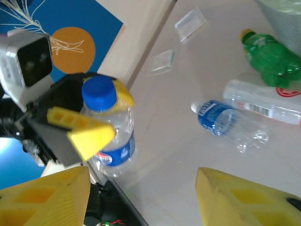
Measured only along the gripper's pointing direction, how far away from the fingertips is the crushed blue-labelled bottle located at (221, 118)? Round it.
25 centimetres

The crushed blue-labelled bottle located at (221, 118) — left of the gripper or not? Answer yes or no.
no

